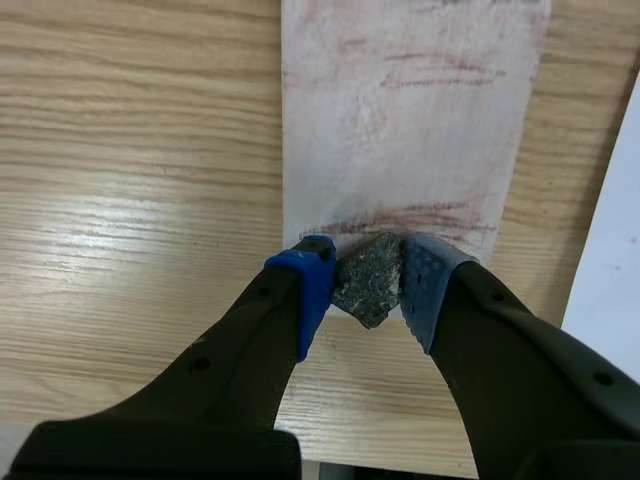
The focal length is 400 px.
Depth-wise, of the point at column 492, row 291 and the mineral located at column 369, row 279, the nearer is the point at column 492, row 291.
The segment joining the mineral located at column 369, row 279 and the plate located at column 409, row 130 has a length of 0.050 m.
Measured from the camera, the point at column 484, row 251 is 0.113 m away.
The plate located at column 409, row 130 has a depth from the camera of 0.100 m.
The point at column 486, row 259 sits 0.114 m from the camera.
The point at column 244, row 159 and the point at column 509, row 18 differ in depth, and the closer of them is the point at column 509, row 18.
